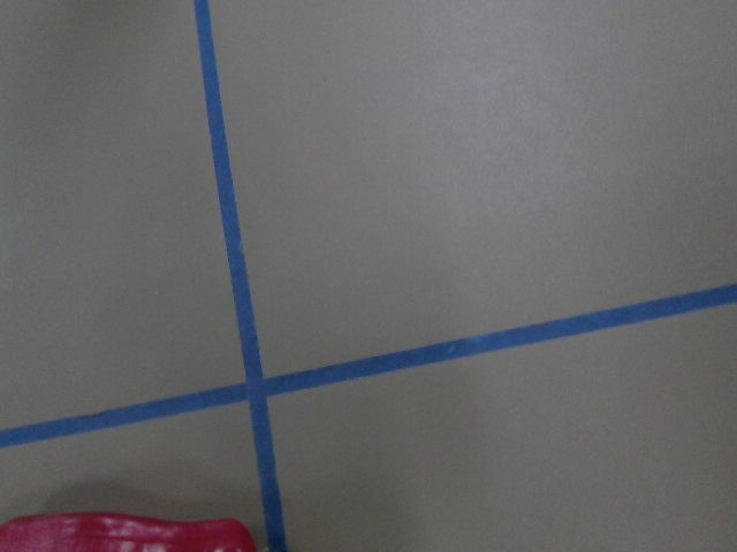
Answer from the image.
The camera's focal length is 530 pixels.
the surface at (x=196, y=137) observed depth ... 14 in
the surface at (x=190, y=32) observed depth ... 14 in
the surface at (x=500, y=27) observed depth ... 13 in
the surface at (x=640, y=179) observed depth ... 12 in
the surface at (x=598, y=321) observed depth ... 11 in
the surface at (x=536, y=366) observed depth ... 11 in
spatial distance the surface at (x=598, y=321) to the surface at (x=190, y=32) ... 13 in
